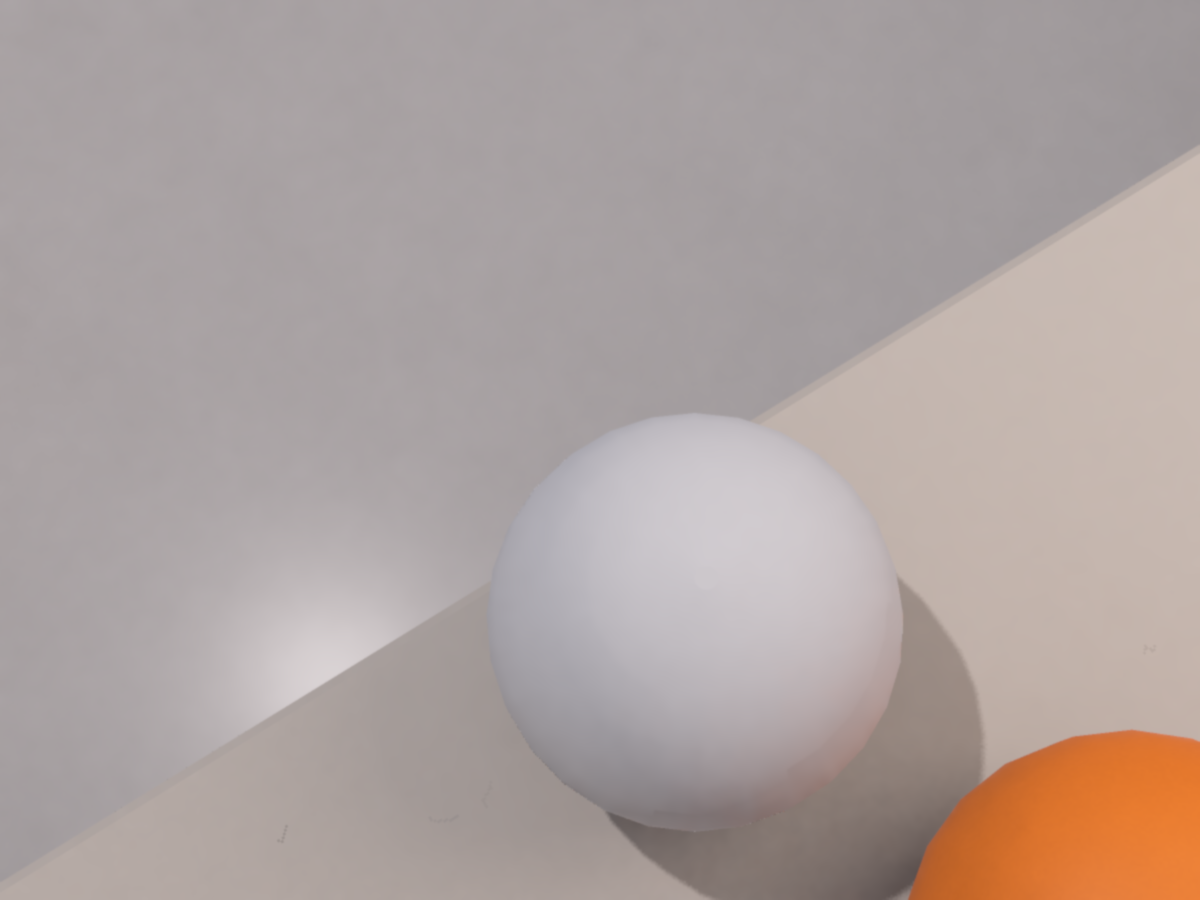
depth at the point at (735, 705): 22.0 centimetres.
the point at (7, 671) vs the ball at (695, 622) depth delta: 82.2 centimetres.
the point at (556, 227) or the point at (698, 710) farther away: The point at (556, 227).
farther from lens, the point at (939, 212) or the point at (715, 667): The point at (939, 212).
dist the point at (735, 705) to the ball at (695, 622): 1.3 centimetres.
